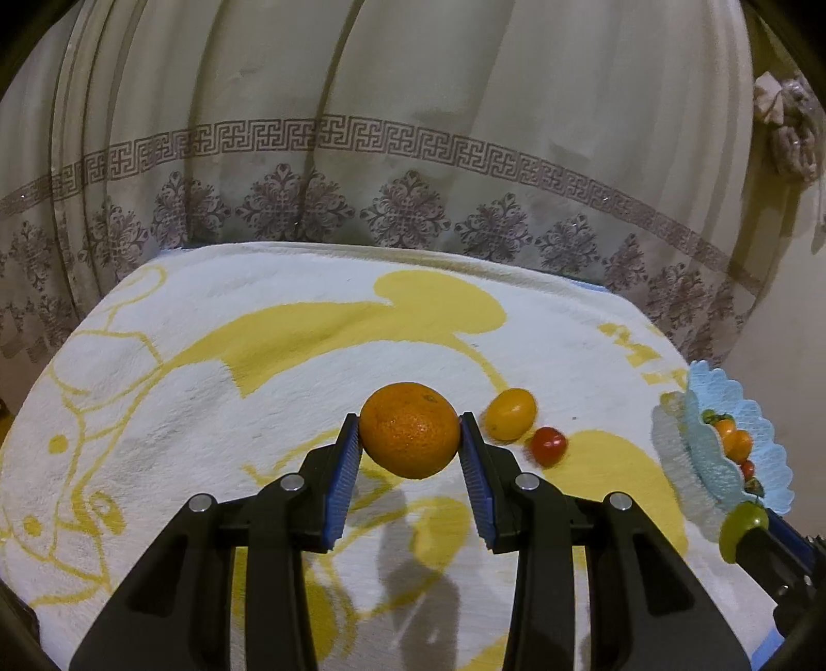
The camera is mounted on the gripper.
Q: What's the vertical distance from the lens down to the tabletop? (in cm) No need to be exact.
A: 18
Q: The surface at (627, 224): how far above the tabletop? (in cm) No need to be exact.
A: 14
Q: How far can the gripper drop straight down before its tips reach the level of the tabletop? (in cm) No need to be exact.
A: 7
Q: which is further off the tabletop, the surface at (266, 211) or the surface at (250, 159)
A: surface at (250, 159)
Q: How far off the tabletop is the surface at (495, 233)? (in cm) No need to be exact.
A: 4
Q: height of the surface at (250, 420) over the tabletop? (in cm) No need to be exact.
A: 0
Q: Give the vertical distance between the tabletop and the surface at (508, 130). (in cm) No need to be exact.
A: 21
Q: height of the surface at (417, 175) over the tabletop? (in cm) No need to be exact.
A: 10
